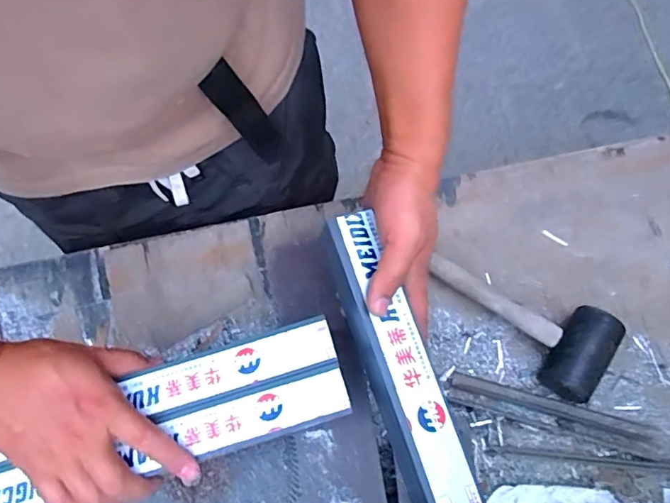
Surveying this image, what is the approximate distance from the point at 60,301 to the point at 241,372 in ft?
1.05

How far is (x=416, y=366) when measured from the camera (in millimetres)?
419

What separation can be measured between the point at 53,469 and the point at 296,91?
0.43 metres

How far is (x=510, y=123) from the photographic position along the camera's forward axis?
4.828 feet

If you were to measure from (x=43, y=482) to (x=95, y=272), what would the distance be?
29.0cm

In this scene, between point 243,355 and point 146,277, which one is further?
point 146,277

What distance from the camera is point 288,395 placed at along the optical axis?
17.77 inches

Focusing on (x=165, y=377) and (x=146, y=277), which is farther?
(x=146, y=277)

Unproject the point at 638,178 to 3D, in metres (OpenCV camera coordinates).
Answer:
(0.385, -0.092, 0.663)

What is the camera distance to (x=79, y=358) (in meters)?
0.43

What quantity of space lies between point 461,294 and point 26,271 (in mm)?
536

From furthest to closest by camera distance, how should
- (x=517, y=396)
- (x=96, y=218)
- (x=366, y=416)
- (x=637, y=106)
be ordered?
(x=637, y=106) → (x=96, y=218) → (x=517, y=396) → (x=366, y=416)

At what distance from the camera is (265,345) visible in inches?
18.28

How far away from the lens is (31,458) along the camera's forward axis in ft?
1.35

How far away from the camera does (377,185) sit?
1.435 ft

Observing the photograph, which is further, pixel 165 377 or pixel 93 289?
pixel 93 289

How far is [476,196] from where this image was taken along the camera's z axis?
2.172 ft

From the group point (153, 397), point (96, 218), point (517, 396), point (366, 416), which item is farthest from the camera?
point (96, 218)

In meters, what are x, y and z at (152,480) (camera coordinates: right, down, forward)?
(-0.152, 0.192, 0.431)

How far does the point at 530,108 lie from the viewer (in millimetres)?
1476

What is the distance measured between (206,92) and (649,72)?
1.53 metres

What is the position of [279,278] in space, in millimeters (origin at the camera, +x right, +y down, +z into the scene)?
(-60, 30, 564)

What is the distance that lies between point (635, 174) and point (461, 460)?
46.6cm
